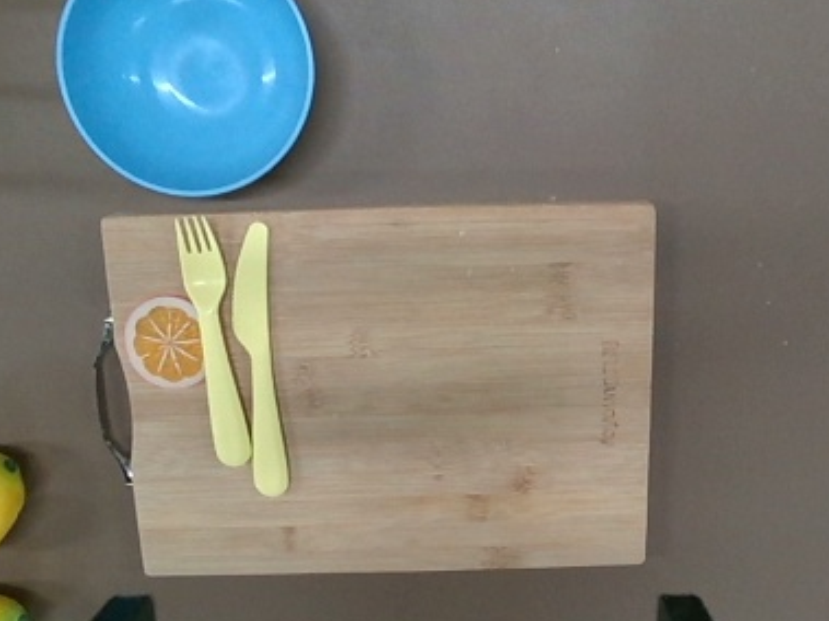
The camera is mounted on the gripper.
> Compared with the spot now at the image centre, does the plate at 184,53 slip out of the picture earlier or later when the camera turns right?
earlier
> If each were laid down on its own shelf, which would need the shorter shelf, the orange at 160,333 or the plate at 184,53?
the orange
